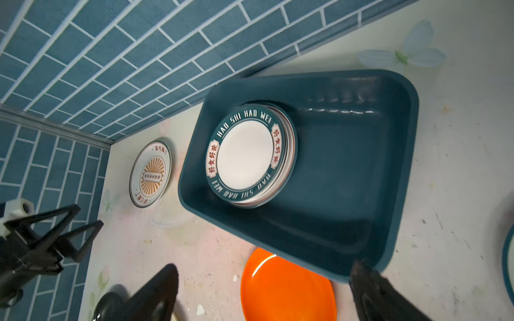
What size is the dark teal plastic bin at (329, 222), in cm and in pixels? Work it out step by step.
Real size ≈ 35.4 cm
Opposite edges: (192, 137), (407, 186)
Size in the image = √((407 - 192)² + (186 - 137)²) = 221 px
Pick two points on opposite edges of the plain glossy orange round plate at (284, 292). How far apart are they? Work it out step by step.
Real size ≈ 14.5 cm
Opposite edges: (241, 284), (331, 284)
Size in the image = 331 - 241 = 90 px
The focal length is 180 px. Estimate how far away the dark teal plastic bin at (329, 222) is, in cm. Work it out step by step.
Depth = focal length · real size / size in the image = 180 · 35.4 / 221 = 28.8 cm
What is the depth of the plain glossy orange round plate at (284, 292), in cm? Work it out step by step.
Depth = focal length · real size / size in the image = 180 · 14.5 / 90 = 29.0 cm
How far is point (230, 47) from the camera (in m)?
0.388
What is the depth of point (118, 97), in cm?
51.0
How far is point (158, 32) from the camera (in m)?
0.352
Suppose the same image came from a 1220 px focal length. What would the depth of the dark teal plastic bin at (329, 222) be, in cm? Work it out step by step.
Depth = focal length · real size / size in the image = 1220 · 35.4 / 221 = 195.4 cm
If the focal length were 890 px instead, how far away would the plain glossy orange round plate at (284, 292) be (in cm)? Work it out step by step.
Depth = focal length · real size / size in the image = 890 · 14.5 / 90 = 143.4 cm
